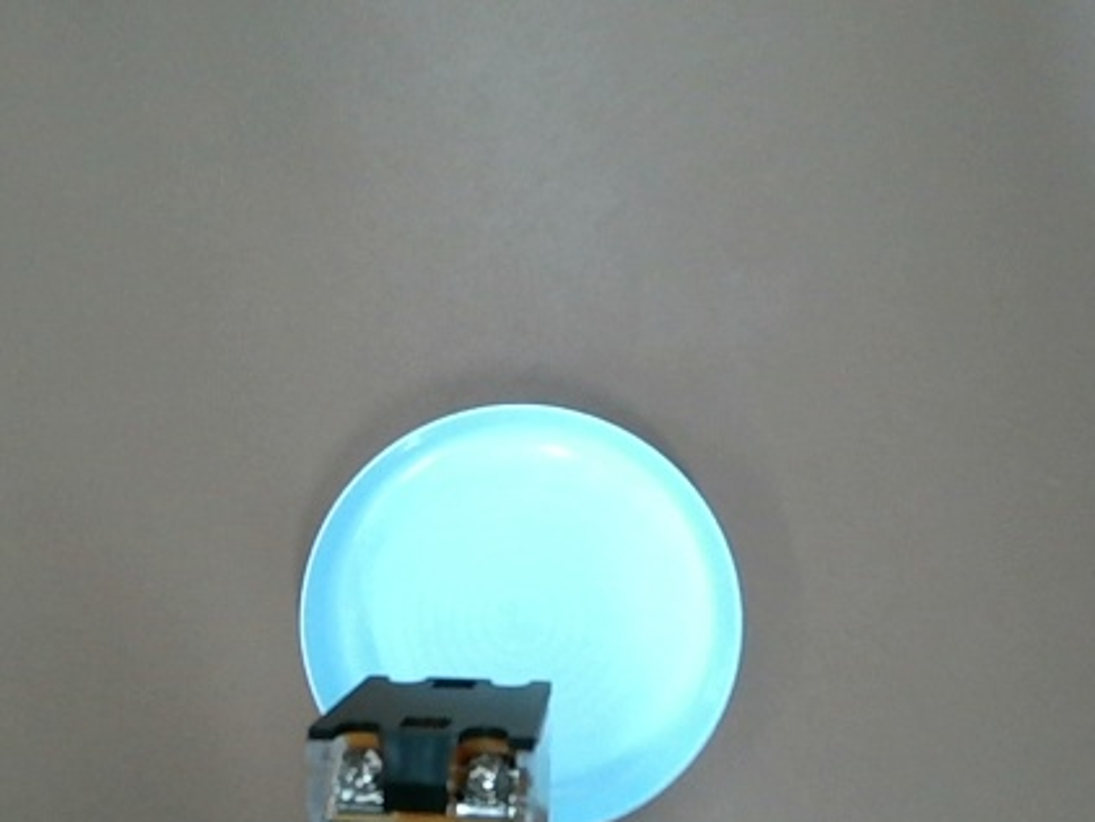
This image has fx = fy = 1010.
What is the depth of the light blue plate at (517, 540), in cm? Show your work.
Physical size ≈ 18.4 cm
Edges: (340, 498), (724, 703)
Apparent size = √((724 - 340)² + (703 - 498)²) = 435 px
Depth = focal length × physical size / apparent size = 1010 × 18.4 / 435 = 42.7 cm
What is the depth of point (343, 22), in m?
0.42
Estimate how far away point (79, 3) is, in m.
0.42
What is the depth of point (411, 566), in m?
0.43
